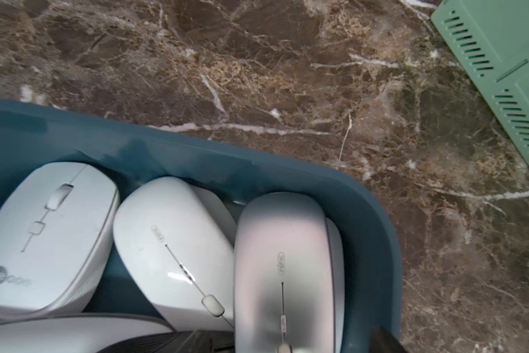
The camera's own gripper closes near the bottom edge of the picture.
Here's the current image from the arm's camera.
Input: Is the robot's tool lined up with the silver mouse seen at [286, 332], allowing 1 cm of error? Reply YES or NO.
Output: NO.
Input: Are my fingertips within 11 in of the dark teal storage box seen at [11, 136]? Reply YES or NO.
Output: YES.
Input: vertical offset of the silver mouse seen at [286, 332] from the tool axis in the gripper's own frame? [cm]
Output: For the arm to point straight at the silver mouse seen at [286, 332], its up/down shift in the gripper frame is 2.5 cm down.
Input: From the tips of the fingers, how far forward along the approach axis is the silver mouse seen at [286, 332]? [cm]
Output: Counting only the direction the gripper points, the silver mouse seen at [286, 332] is ahead of the jaw tips by 2.4 cm.
